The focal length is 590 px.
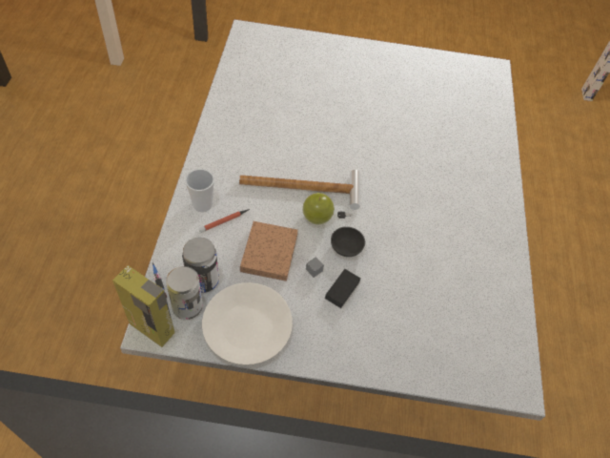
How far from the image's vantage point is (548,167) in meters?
2.548

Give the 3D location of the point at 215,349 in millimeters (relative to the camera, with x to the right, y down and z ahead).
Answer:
(-184, 250, 1218)

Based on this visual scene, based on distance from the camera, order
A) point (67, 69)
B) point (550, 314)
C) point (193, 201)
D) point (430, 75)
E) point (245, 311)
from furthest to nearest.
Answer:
1. point (67, 69)
2. point (550, 314)
3. point (430, 75)
4. point (193, 201)
5. point (245, 311)

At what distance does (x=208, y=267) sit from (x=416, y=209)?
22.33 inches

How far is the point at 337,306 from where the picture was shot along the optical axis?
1319 mm

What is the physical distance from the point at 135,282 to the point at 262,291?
304 mm

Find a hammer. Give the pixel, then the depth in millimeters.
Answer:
(311, 185), 1488 millimeters

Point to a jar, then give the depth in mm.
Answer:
(202,261), 1216 mm

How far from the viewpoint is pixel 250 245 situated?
1.368 meters

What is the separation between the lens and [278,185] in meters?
1.488

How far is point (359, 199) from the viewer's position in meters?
1.476

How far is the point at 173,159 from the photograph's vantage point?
242.3cm

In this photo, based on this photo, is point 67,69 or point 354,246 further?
point 67,69

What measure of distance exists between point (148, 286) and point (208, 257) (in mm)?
160

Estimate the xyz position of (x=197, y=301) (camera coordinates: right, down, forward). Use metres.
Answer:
(-0.225, 0.151, 1.236)

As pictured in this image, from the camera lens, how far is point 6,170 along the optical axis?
91.72 inches

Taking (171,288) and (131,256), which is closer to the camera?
(171,288)

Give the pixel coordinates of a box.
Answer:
(269, 251)

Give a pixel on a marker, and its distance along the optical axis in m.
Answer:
[221, 220], 1.419 m

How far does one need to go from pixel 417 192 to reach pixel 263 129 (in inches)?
17.90

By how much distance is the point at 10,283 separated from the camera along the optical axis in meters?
2.045
